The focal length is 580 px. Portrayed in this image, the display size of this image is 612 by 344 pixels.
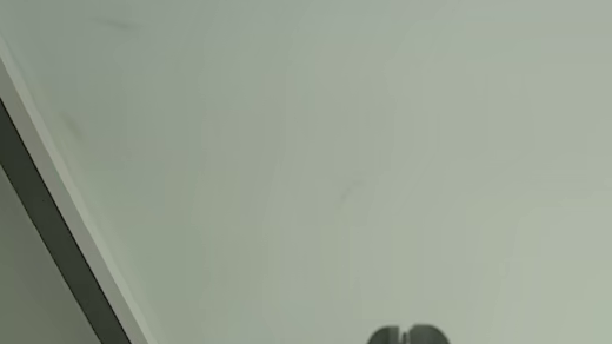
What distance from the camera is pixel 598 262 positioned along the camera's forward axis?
0.572 m

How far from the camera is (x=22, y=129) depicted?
0.661 m

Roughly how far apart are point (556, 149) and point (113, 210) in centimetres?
48.1

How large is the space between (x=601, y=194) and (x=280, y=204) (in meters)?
0.334

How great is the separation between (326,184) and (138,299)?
11.26 inches

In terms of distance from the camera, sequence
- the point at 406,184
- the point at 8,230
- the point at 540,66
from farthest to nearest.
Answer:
1. the point at 8,230
2. the point at 406,184
3. the point at 540,66

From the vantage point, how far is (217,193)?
2.122 feet

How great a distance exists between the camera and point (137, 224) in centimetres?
68.3

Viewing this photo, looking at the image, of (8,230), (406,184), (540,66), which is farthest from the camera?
(8,230)

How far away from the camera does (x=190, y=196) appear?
655mm

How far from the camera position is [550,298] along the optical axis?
59.7 cm

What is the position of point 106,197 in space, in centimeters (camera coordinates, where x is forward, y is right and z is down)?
(68.0, -21.9, 3.1)

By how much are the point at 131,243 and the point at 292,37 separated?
303 mm

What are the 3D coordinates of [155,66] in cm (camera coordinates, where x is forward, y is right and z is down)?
(61.7, -14.3, -9.8)

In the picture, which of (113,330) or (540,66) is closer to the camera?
(540,66)

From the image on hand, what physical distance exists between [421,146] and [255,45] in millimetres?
184

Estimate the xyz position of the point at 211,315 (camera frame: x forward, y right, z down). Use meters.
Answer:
(0.702, -0.116, 0.174)

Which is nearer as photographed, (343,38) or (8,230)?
(343,38)

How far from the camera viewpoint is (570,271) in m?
0.583

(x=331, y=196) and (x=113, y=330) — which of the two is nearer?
(x=331, y=196)

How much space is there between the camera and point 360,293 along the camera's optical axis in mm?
647

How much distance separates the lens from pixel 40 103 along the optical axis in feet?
2.164

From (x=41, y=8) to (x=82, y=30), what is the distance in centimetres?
4.3
